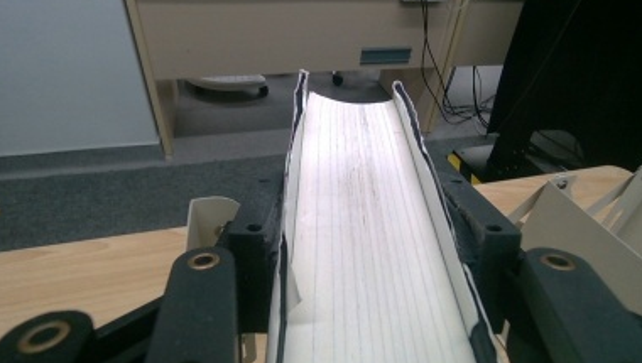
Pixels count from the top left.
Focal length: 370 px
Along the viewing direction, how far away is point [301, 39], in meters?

1.4

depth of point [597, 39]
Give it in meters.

1.2

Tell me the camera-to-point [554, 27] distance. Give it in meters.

1.2

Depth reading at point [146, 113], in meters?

1.4

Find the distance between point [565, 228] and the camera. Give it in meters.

0.2

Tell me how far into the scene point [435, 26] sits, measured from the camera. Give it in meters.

1.5

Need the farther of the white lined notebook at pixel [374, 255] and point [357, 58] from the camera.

point [357, 58]

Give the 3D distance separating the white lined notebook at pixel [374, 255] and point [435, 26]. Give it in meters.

1.6

